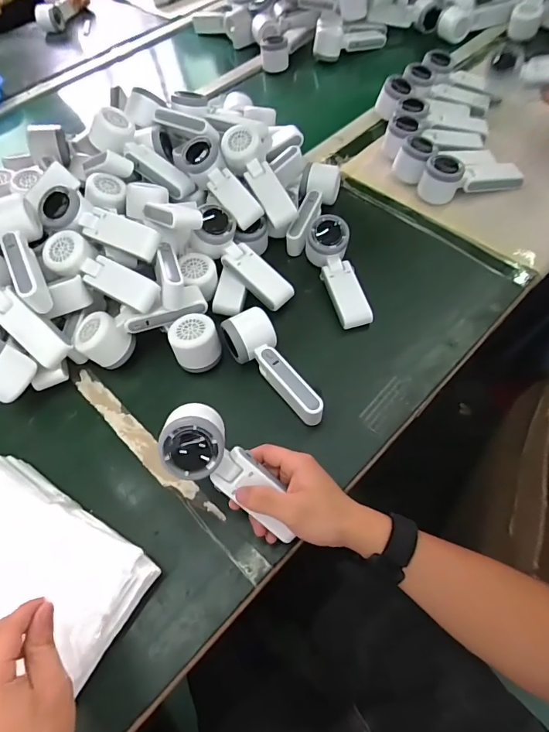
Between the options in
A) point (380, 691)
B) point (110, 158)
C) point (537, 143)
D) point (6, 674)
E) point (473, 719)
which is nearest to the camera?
point (6, 674)

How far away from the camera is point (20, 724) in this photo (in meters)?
0.27

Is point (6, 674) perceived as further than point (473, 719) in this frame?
No

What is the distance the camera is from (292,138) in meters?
0.66

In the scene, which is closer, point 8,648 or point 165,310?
point 8,648

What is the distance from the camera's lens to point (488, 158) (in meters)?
0.69

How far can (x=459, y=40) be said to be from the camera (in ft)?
3.04

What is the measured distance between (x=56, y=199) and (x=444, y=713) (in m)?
0.77

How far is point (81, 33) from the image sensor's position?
3.952 feet

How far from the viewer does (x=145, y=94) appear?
0.67m

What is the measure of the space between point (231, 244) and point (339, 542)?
398 mm

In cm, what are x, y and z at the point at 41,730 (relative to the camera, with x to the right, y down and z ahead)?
(-14.9, 23.2, 27.4)

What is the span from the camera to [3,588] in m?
0.40

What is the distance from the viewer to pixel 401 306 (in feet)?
1.86

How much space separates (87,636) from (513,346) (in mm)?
967

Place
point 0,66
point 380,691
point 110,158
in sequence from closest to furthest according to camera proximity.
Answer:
point 380,691, point 110,158, point 0,66

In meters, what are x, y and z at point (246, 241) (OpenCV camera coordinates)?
(-0.040, -0.174, 0.603)

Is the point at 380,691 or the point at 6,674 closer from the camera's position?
the point at 6,674

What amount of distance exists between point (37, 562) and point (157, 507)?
119 millimetres

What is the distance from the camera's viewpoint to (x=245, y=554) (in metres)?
0.44

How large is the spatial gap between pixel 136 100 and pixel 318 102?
517mm

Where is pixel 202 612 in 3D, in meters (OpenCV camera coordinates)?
(-0.068, 0.234, 0.407)

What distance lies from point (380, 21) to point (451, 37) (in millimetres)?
158
